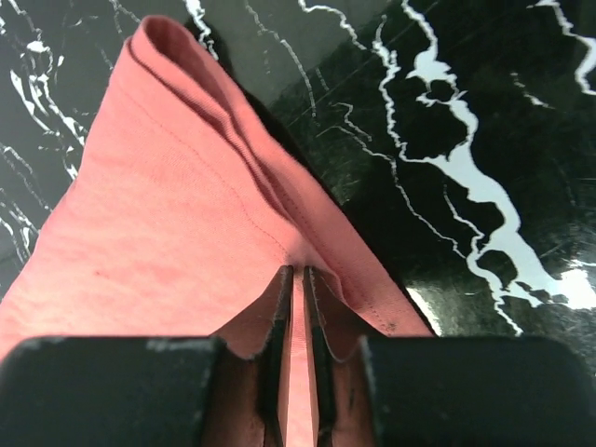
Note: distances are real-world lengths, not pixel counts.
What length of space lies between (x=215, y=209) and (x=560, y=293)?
12.8cm

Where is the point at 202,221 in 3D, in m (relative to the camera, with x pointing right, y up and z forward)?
(-0.044, 0.003, 0.163)

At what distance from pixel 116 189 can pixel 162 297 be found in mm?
68

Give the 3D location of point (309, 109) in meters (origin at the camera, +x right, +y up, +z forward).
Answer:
(0.003, 0.040, 0.124)

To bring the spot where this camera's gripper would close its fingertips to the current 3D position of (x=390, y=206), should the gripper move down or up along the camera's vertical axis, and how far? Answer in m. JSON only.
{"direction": "up", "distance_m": 0.027}

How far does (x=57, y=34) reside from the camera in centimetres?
16.4

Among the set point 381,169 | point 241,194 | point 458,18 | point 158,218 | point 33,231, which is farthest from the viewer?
point 33,231

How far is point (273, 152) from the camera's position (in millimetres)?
134

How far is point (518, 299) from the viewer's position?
11.9cm

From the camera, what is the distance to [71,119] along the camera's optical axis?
0.18 meters

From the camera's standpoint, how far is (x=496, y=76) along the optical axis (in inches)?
3.77

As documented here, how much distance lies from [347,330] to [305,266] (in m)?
0.06

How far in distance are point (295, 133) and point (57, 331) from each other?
0.933 feet

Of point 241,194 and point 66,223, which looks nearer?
point 241,194

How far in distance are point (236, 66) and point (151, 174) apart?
63 millimetres

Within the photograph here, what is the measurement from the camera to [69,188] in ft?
0.64

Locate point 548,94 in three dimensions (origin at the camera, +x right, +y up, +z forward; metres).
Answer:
(0.063, 0.034, 0.092)

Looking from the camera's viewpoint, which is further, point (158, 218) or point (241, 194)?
point (158, 218)

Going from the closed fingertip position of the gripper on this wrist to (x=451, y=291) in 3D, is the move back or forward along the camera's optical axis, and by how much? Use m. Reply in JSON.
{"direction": "back", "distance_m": 0.021}

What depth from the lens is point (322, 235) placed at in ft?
0.46

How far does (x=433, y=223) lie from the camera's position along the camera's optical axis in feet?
0.40

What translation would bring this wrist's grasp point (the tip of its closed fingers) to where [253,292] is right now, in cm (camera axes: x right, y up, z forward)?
(-2.1, -1.2, 2.4)

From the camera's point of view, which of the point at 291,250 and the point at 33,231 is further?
the point at 33,231

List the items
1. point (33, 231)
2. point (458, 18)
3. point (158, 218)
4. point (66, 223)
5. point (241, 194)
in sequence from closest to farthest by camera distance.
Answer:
point (458, 18), point (241, 194), point (158, 218), point (66, 223), point (33, 231)

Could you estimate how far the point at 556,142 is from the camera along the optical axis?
0.10 metres

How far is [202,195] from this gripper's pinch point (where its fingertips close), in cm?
5.3

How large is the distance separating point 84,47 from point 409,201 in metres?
0.15
